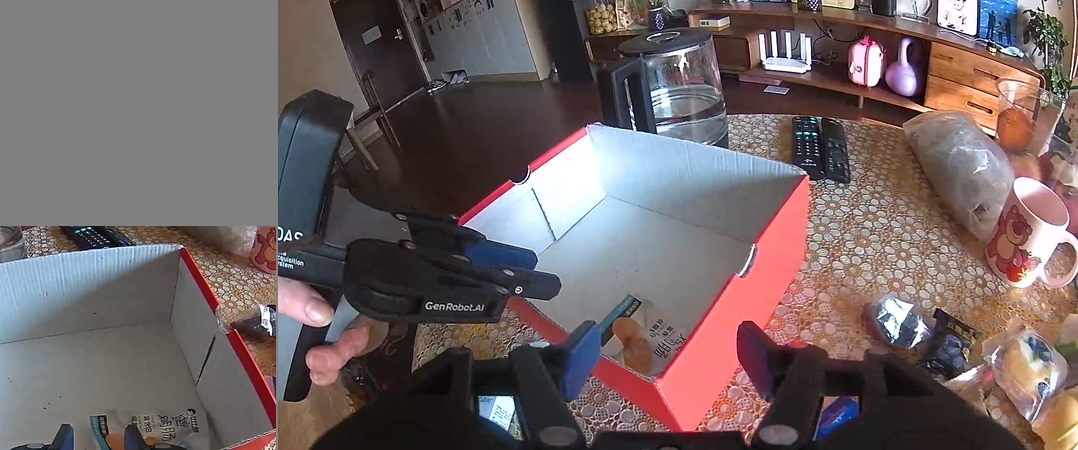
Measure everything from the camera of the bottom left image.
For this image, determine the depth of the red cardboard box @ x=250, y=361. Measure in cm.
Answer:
21.4 cm
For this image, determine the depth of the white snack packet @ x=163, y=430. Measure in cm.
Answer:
27.1 cm
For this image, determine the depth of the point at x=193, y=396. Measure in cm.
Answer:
31.0 cm
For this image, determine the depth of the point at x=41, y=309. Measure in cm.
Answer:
32.2 cm
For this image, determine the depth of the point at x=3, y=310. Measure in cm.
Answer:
30.8 cm
